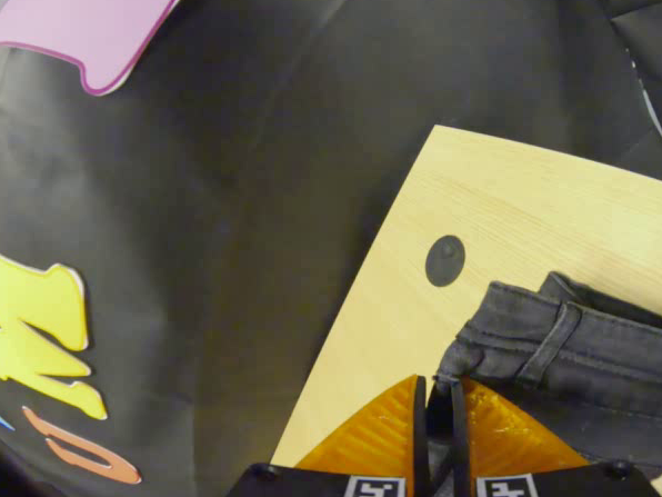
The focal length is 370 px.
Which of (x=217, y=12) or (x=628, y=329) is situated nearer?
(x=628, y=329)

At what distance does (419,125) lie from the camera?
1.487 feet

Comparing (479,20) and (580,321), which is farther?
(479,20)

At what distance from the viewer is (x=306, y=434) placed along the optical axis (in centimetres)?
54.8

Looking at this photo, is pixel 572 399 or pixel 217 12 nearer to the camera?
pixel 572 399

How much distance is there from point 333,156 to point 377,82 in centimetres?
12.3

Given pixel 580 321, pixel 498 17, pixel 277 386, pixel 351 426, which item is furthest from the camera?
pixel 277 386

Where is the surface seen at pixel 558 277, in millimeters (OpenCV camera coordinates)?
(164, 26, 221)

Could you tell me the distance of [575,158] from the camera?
0.237 m

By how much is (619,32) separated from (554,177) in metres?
0.530

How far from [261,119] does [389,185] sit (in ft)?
0.674

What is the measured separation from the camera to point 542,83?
40.9 centimetres

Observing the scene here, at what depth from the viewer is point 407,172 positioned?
48.7cm

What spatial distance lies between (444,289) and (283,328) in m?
0.266

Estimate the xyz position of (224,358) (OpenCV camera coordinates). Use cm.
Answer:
(-16.5, 17.9, 49.0)

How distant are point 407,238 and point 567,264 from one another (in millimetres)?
225

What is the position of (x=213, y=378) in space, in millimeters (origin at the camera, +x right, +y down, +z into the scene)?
(-193, 220, 497)

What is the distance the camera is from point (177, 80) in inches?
13.11

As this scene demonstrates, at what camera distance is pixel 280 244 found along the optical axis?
458 mm

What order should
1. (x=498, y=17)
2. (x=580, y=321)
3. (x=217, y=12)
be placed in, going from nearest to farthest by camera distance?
(x=580, y=321)
(x=217, y=12)
(x=498, y=17)

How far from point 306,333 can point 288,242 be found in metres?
0.169

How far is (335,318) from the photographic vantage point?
21.52 inches

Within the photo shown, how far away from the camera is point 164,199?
1.241ft
